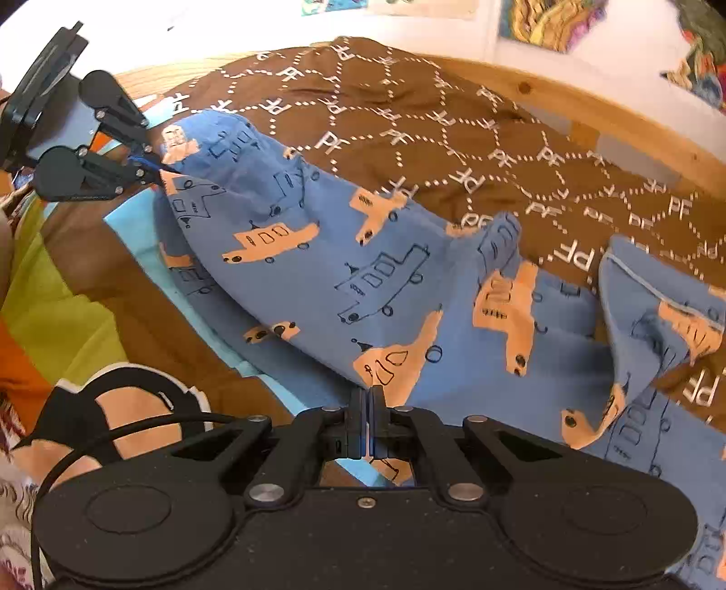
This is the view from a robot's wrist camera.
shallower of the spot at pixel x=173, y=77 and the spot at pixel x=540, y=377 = The spot at pixel x=540, y=377
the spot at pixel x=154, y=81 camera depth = 37.6 cm
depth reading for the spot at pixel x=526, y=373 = 18.9 cm
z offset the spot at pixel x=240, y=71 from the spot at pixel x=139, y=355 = 17.3 cm
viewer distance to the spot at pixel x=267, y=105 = 34.7 cm
